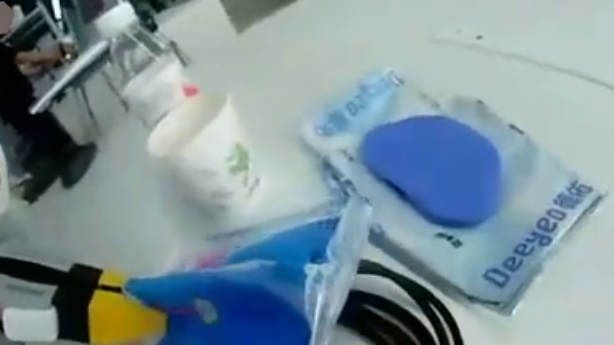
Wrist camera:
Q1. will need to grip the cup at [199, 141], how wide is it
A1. Around 5.7cm.

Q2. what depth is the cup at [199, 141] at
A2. Around 19.7cm.

